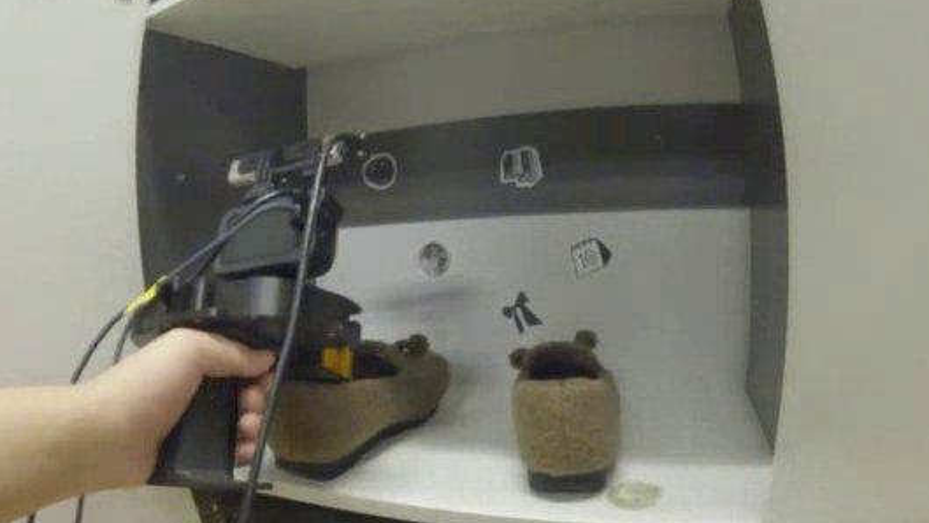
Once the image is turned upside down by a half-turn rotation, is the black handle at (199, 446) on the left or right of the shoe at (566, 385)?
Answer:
right
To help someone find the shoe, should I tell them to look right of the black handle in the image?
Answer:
yes
